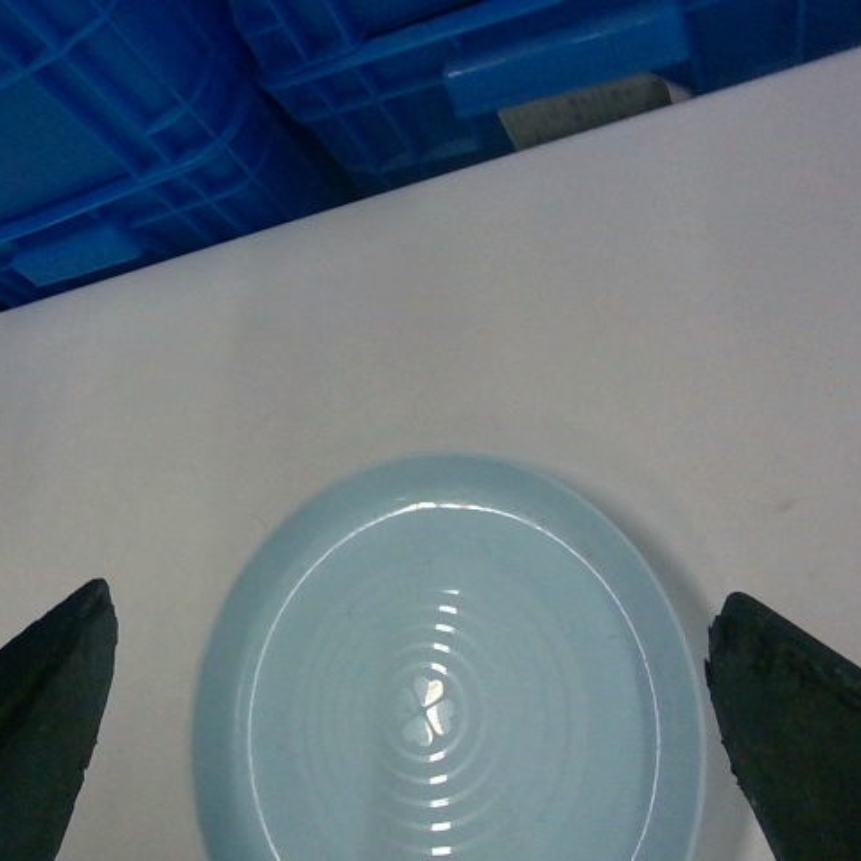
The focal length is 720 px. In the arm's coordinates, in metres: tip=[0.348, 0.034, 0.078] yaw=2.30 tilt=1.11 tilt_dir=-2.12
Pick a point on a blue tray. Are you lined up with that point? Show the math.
Blue tray: pixel (451, 673)
Going straight down, the gripper lands at: (629, 736)
Error right in the image ≈ -0.057 m
Error up in the image ≈ 0.024 m
Image right, in the arm's axes = (cos(yaw), sin(yaw)) = (cos(2.30), sin(2.30)) = (-0.666, 0.746)
Image up, in the arm's axes = (-sin(yaw), cos(yaw)) = (-0.746, -0.666)
Move = error right * image right + error up * image up = -0.057 * (-0.666, 0.746) + 0.024 * (-0.746, -0.666) = (0.020, -0.059) m
Target = tip + move = (0.348, 0.034) + (0.020, -0.059) = (0.368, -0.025) m
Distance to move = sqrt(0.020^2 + (-0.059)^2) = 0.062 m
Lined up (within 0.02 m)? 0.062 >= 0.02, so no
